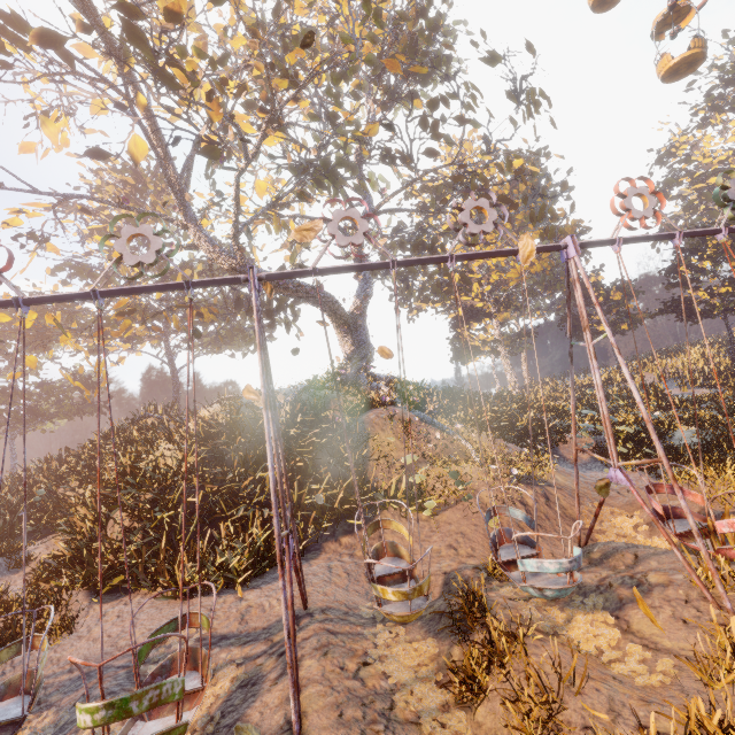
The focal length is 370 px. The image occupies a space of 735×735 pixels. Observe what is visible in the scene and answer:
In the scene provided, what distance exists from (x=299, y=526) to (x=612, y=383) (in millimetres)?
34792

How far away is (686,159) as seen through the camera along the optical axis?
5481 cm

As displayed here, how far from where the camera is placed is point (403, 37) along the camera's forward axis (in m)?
23.4

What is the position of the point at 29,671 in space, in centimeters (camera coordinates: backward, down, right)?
(-575, 475, -529)

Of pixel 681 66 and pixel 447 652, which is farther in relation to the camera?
pixel 681 66

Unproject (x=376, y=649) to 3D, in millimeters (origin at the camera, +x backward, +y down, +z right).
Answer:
(-6051, 4642, 142)

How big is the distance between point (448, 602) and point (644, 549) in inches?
168

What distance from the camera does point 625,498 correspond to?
36.2ft

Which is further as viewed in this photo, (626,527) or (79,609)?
(626,527)

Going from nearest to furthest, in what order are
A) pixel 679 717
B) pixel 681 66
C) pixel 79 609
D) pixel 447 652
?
pixel 679 717
pixel 447 652
pixel 79 609
pixel 681 66

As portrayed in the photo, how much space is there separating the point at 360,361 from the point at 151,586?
574 inches

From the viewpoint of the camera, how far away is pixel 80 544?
407 inches

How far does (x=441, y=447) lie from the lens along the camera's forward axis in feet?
43.9

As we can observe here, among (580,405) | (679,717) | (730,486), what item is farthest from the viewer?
(580,405)

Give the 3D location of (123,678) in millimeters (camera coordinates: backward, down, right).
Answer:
(-5945, 5026, -3948)

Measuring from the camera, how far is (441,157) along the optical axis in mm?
46750

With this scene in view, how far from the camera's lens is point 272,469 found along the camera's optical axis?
5176 mm

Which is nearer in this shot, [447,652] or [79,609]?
[447,652]

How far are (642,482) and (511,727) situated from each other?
37.7 feet

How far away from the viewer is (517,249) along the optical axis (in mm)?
6953

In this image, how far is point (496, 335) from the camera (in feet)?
146

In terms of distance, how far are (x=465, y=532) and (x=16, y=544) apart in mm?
15926

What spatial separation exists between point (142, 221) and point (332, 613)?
137ft
